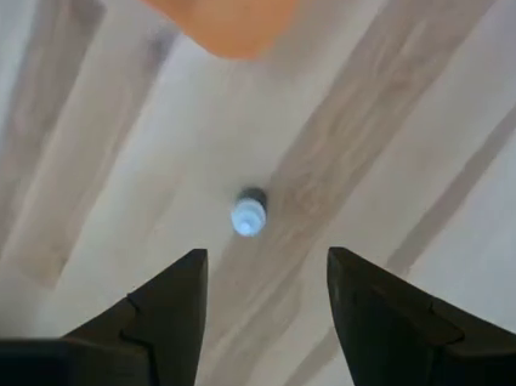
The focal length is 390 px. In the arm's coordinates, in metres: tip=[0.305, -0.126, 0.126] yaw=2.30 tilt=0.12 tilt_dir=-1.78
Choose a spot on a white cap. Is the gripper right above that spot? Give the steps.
White cap: at (249, 214)
Spot straight below the gripper: (267, 176)
Error right in the image ≈ -0.010 m
Error up in the image ≈ -0.013 m
Image right, in the arm's axes = (cos(yaw), sin(yaw)) = (cos(2.30), sin(2.30)) = (-0.666, 0.746)
Image up, in the arm's axes = (-sin(yaw), cos(yaw)) = (-0.746, -0.666)
Move = error right × image right + error up × image up = -0.010 × (-0.666, 0.746) + (-0.013) × (-0.746, -0.666) = (0.016, 0.001) m
Target = tip + move = (0.305, -0.126) + (0.016, 0.001) = (0.321, -0.125) m
Length of the move = √(0.016² + 0.001²) = 0.016 m
Lined up (within 0.02 m)? 0.016 < 0.02, so yes
